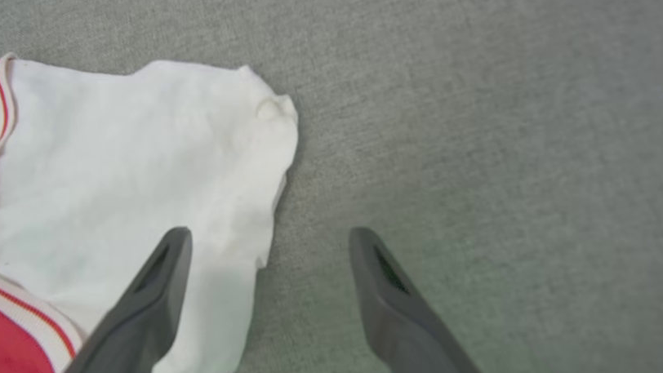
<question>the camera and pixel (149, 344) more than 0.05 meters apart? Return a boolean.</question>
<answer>true</answer>
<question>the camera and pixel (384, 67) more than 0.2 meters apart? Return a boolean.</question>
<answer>false</answer>
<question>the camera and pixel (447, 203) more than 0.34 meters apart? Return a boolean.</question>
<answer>false</answer>
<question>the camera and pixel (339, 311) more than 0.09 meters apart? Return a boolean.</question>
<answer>true</answer>
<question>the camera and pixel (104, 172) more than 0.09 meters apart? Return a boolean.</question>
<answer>true</answer>
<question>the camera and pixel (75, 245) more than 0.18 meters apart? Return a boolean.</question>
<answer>false</answer>
